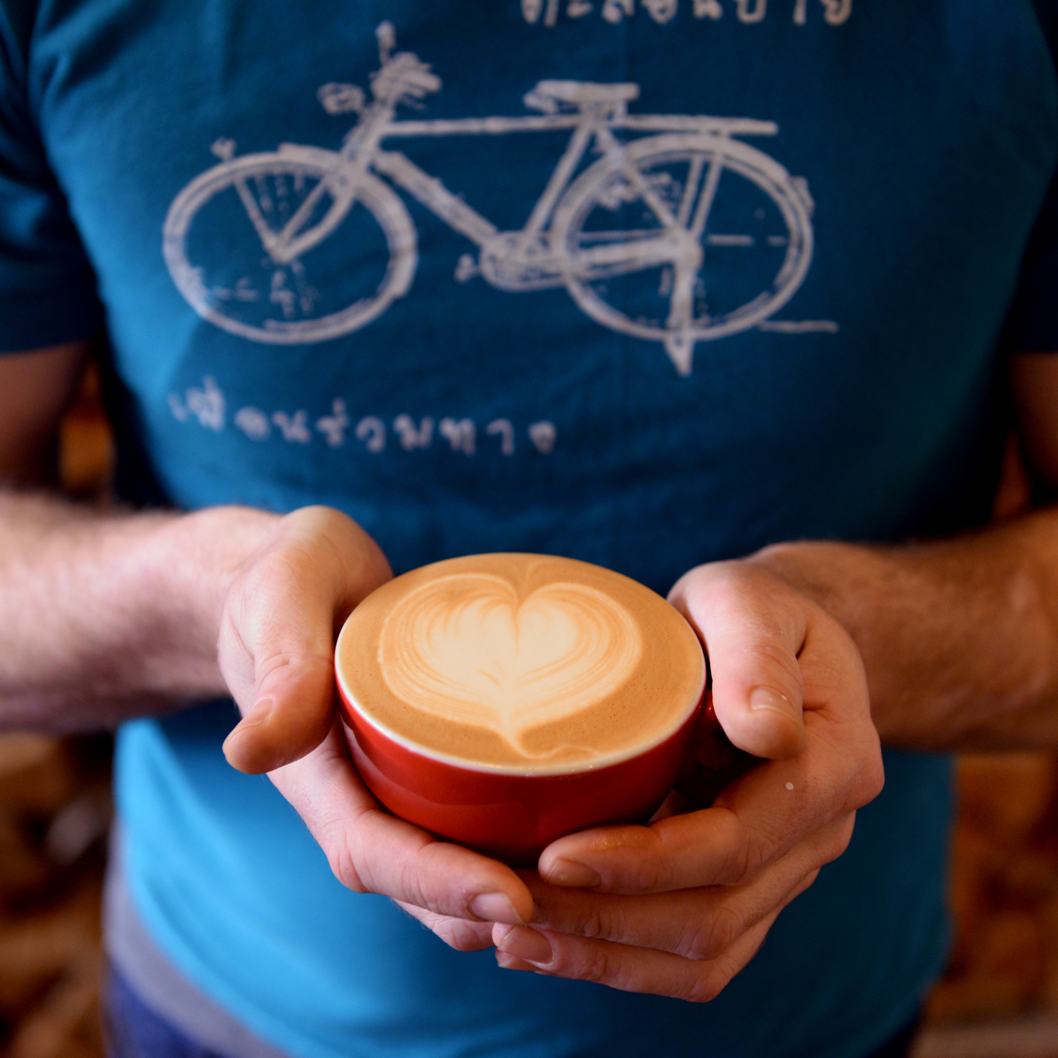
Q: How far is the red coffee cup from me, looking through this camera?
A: About 0.388 metres
